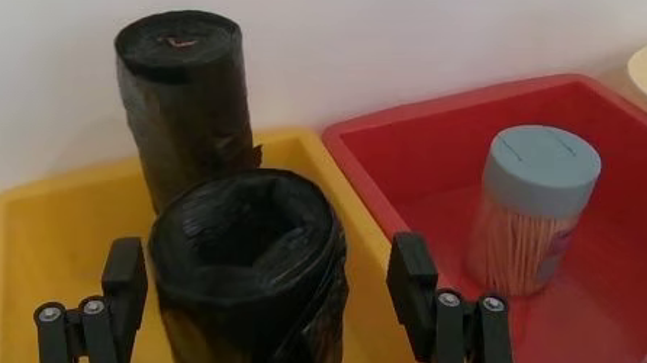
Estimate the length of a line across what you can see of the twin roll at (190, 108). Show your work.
Physical size ≈ 4.5 cm
Edge pixels: (126, 117), (247, 101)
Size in the image = √((247 − 126)² + (117 − 101)²) = 122 px
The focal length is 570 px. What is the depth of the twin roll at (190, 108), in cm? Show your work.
Depth = focal length × physical size / size in the image = 570 × 4.5 / 122 = 21.0 cm
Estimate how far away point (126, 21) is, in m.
0.265
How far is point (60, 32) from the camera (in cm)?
25.9
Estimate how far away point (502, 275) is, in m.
0.319
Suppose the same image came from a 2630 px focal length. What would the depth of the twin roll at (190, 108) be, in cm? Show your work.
Depth = focal length × physical size / size in the image = 2630 × 4.5 / 122 = 97.0 cm
